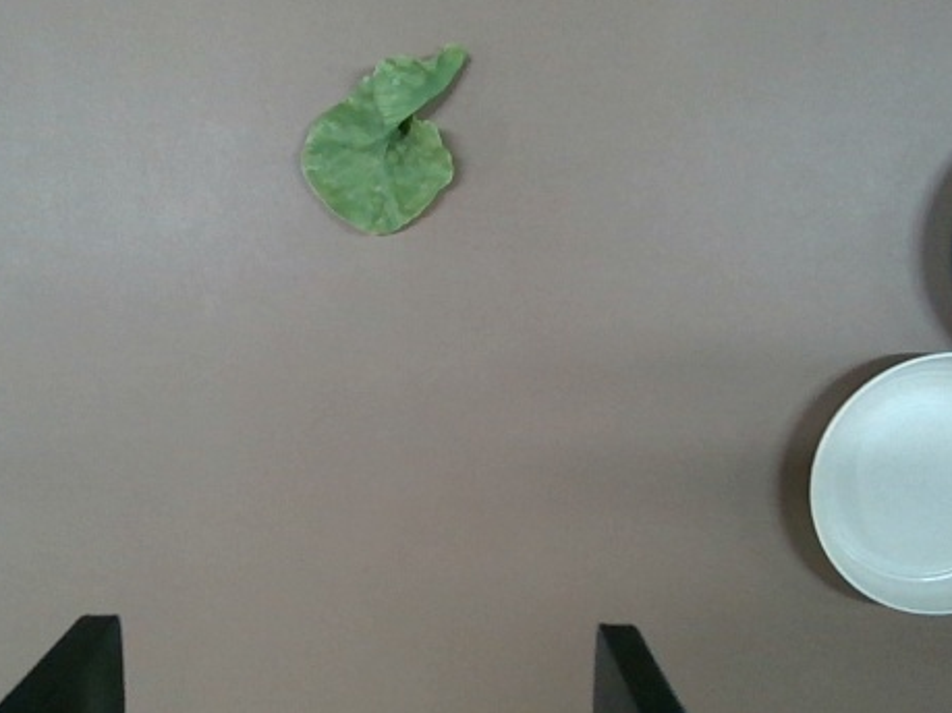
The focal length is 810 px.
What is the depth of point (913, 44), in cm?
57.1
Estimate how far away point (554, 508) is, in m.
0.618
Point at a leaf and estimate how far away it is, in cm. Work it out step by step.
Location: (378, 162)
Opposite edges: (357, 86), (446, 185)
Span in pixels = √((446 − 357)² + (185 − 86)²) = 133 px
Actual span ≈ 9.3 cm
Depth = focal length × actual span / span in pixels = 810 × 9.3 / 133 = 56.6 cm
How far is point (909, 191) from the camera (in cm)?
58.4
